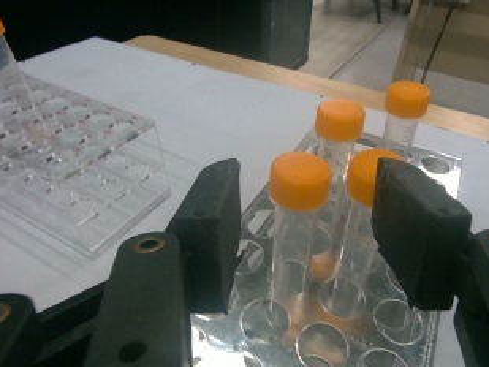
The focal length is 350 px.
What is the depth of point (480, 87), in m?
2.142
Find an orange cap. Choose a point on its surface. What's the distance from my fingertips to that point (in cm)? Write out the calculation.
Where the fingertips would meet: pixel (310, 209), depth ≈ 11.2 cm
Orange cap: pixel (301, 174), depth ≈ 11.4 cm
Ahead = object depth − fingertip depth = 11.4 − 11.2 = 0.2 cm
Right of the fingertips ≈ -0.3 cm
Down from the fingertips ≈ -1.1 cm
Total distance = √(ahead² + right² + down²) = √(0.2² + (-0.3)² + (-1.1)²) = 1.2 cm
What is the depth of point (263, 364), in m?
0.122
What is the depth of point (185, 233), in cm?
7.7
